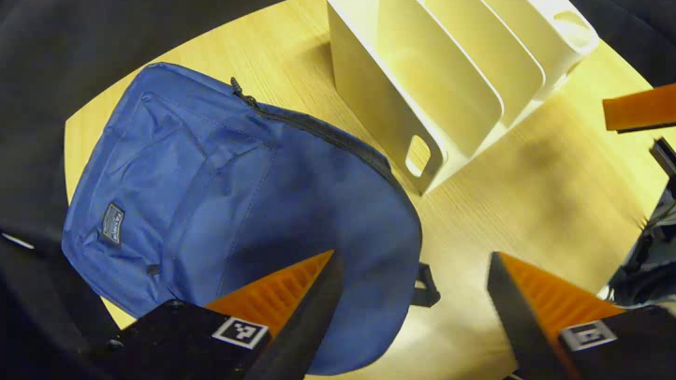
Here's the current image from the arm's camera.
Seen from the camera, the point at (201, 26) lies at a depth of 44.3 centimetres.
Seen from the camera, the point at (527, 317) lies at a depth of 9.0 centimetres.
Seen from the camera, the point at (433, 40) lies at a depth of 28.4 centimetres.
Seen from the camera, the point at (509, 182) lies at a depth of 36.3 centimetres.
